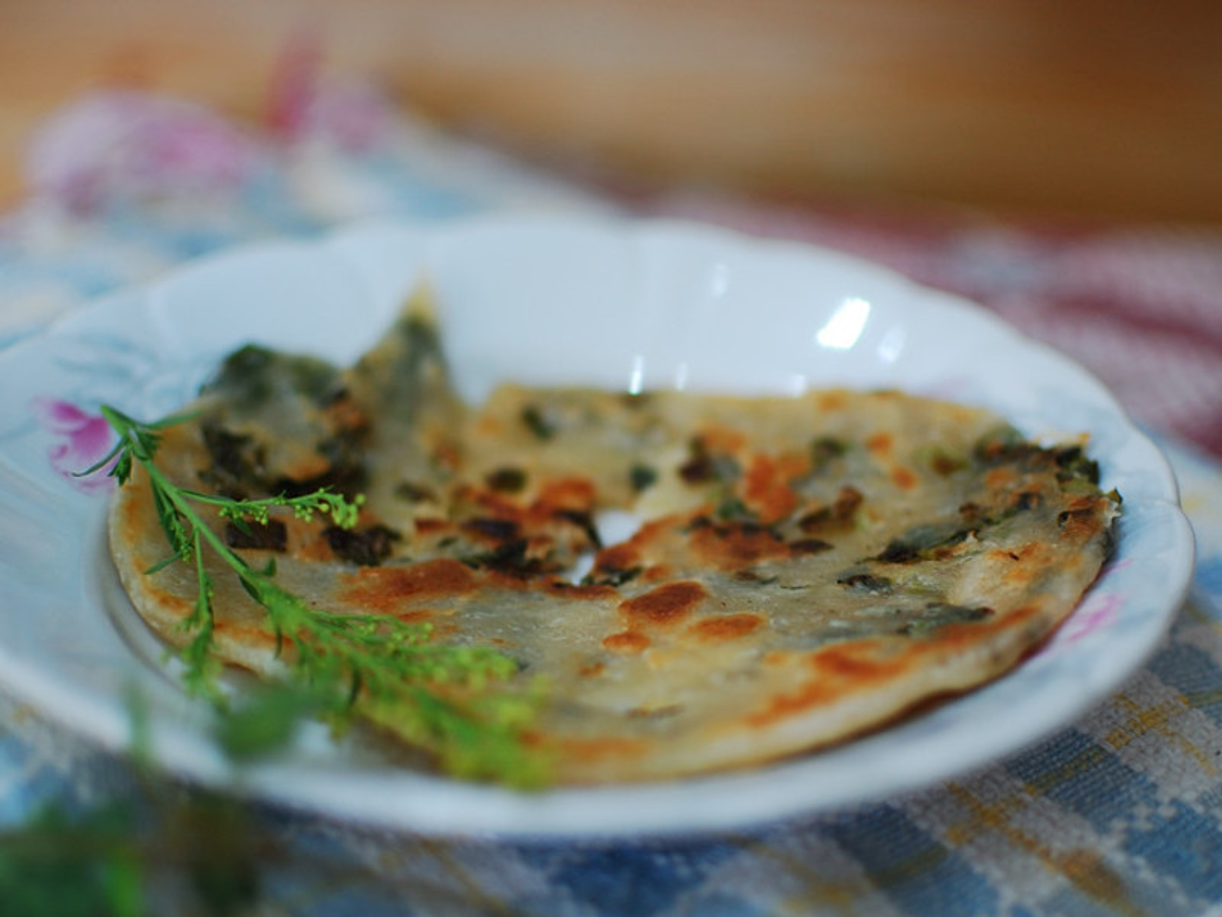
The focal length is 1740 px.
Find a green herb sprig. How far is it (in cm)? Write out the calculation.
Pixel: (333, 639)
Edges: (100, 460), (539, 781)
Size in the image = √((539 − 100)² + (781 − 460)²) = 544 px
Actual size ≈ 8.1 cm
Distance from the camera = focal length × actual size ÷ size in the image = 1740 × 8.1 ÷ 544 = 25.9 cm
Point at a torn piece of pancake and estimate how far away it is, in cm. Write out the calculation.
Pixel: (660, 610)
Edges: (118, 511), (1088, 580)
Size in the image = √((1088 − 118)² + (580 − 511)²) = 972 px
Actual size ≈ 17.4 cm
Distance from the camera = focal length × actual size ÷ size in the image = 1740 × 17.4 ÷ 972 = 31.1 cm
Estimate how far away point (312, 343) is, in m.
0.37
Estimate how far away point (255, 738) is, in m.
0.23
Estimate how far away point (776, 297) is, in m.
0.39
